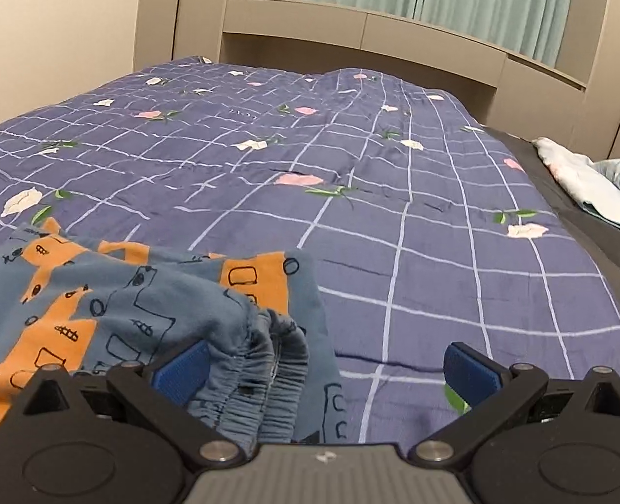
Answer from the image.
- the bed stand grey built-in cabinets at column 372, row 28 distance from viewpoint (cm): 144.5
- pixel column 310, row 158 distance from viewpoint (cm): 41.0
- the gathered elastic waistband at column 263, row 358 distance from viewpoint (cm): 14.9
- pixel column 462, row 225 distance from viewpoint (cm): 34.0
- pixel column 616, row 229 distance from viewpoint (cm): 56.4
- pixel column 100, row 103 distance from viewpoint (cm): 59.4
